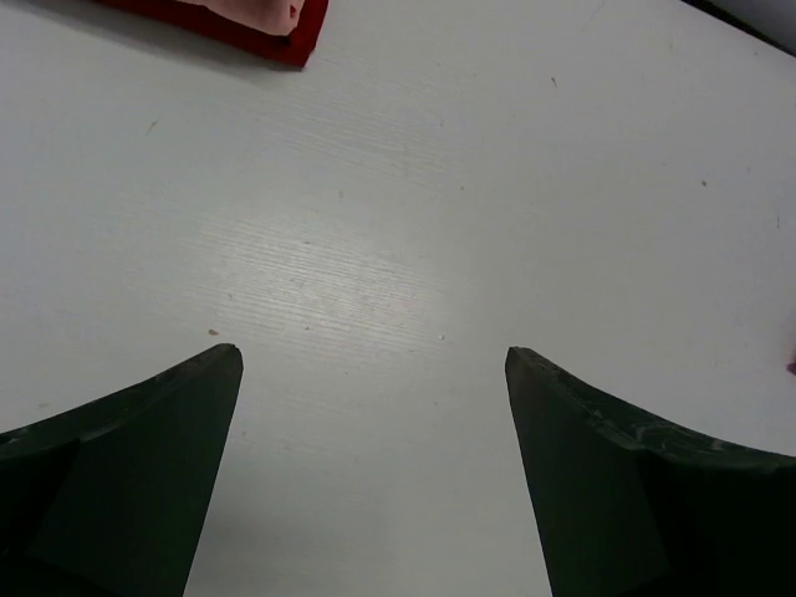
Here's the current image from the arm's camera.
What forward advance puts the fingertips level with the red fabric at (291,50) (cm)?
Roughly 32.9 cm.
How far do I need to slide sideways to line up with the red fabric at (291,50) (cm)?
Left: 7.7 cm.
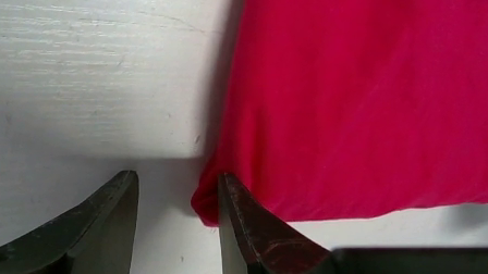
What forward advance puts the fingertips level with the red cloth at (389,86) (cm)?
Roughly 4.7 cm.
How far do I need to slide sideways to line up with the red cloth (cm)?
Right: 8.8 cm.
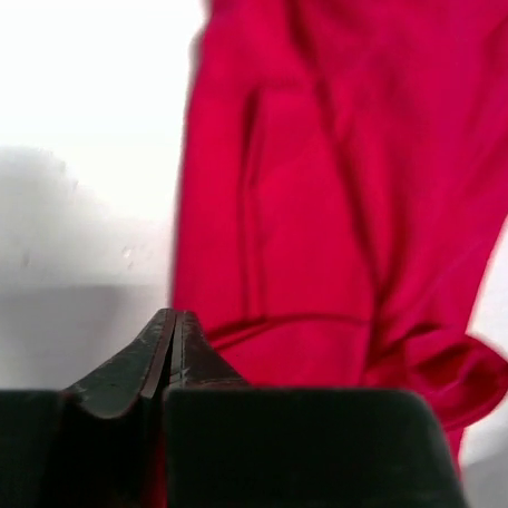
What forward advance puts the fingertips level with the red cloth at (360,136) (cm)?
Roughly 9.1 cm.
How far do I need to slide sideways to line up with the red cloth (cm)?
Right: 8.1 cm.
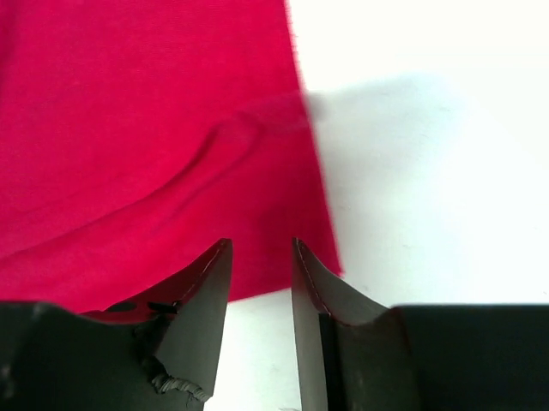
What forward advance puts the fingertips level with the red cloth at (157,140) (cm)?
Roughly 5.8 cm.
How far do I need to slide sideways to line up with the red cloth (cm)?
Left: 5.6 cm.
